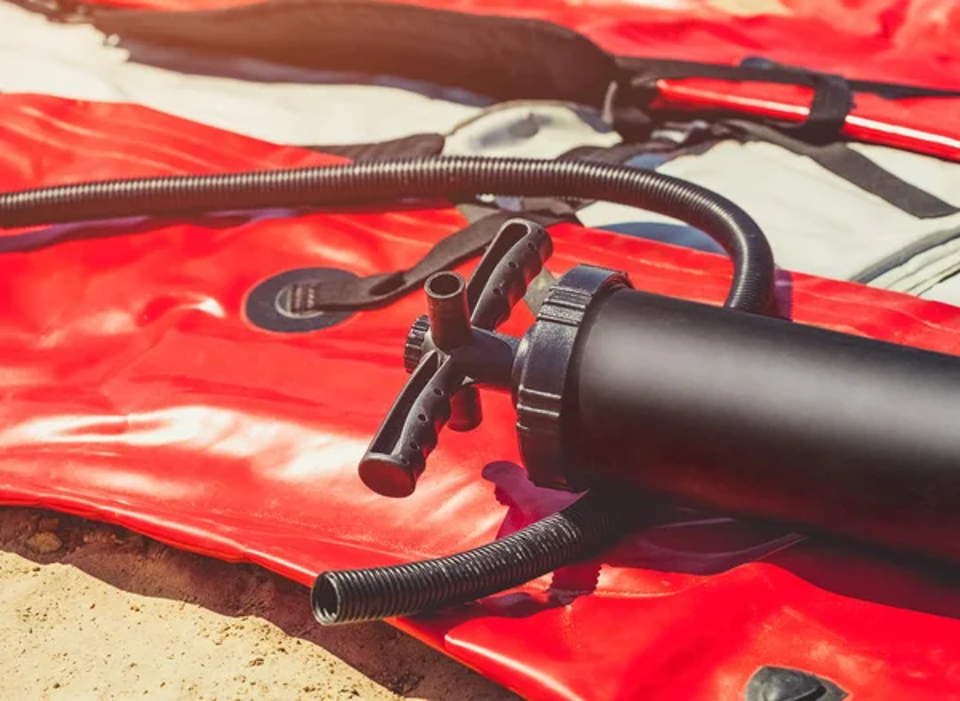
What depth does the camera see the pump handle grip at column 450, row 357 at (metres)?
1.0
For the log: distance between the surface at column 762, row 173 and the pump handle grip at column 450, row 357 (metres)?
0.6
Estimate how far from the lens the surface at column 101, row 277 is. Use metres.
1.4
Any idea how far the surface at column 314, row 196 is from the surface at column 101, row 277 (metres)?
0.2
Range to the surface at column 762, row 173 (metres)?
1.5
